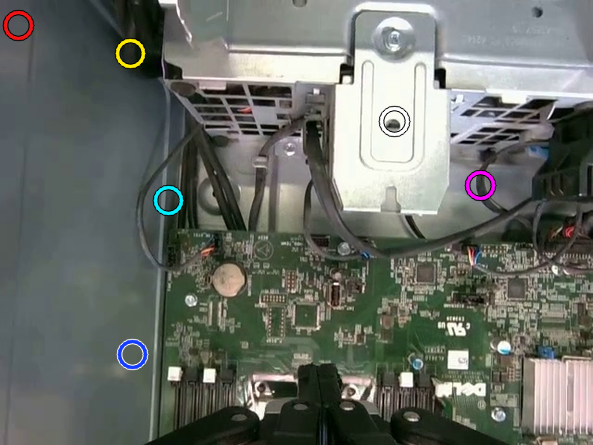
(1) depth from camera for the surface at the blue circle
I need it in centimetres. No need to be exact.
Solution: 19 centimeters
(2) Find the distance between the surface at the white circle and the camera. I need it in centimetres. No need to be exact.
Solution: 15 centimeters
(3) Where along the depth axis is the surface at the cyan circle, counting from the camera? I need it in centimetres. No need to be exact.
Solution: 23 centimeters
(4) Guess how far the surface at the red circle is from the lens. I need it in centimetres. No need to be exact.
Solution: 11 centimeters
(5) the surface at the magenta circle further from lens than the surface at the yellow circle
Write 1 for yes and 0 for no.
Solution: 1
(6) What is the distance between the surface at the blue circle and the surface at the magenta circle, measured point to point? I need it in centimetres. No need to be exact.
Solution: 22 centimeters
